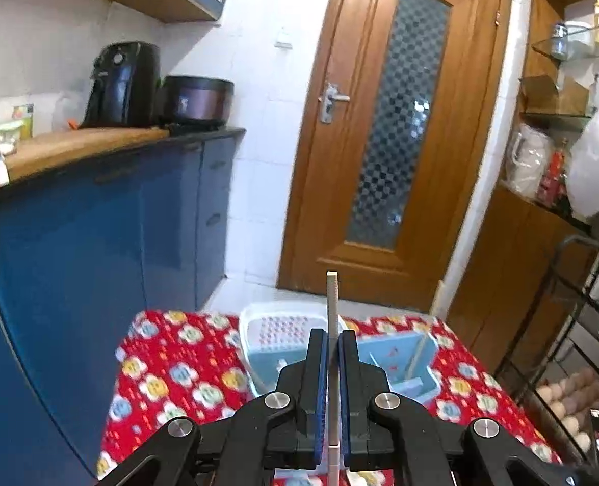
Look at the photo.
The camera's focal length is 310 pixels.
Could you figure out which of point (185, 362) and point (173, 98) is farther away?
point (173, 98)
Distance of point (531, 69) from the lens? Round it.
96 centimeters
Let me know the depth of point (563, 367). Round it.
53 centimeters
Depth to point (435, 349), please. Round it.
30 centimeters
